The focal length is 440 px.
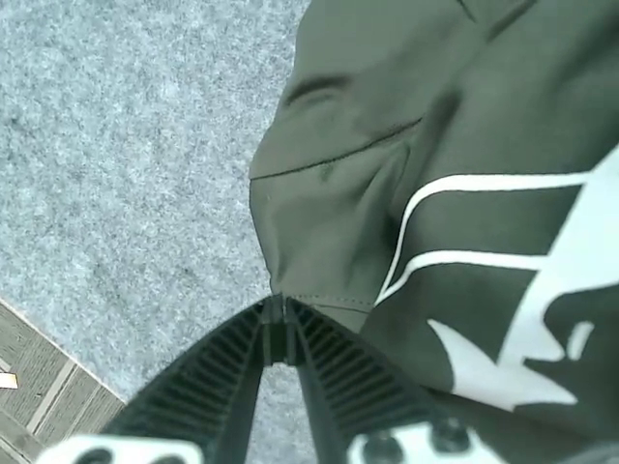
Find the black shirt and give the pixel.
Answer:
(435, 145)

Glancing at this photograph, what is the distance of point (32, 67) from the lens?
20.1 centimetres

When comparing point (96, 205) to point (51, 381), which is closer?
point (96, 205)

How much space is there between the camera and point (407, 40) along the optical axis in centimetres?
15.4

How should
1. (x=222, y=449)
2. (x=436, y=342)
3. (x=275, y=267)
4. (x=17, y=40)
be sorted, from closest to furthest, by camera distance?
(x=222, y=449) → (x=436, y=342) → (x=275, y=267) → (x=17, y=40)

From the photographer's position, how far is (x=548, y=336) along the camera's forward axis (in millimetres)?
93

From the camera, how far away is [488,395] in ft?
0.33

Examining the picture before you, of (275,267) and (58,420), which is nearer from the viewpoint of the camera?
(275,267)

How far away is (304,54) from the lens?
161mm

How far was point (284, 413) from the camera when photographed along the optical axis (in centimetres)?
20.1

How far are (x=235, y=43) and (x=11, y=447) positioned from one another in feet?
4.45

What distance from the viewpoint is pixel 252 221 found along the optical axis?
178 millimetres

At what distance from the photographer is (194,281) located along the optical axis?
0.20 m

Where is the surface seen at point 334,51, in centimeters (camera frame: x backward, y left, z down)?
(-15.9, -1.0, -6.6)

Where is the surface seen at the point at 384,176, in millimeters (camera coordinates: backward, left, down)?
(-159, -28, -21)

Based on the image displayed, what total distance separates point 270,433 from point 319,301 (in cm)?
8.0

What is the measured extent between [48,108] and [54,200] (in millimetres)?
43
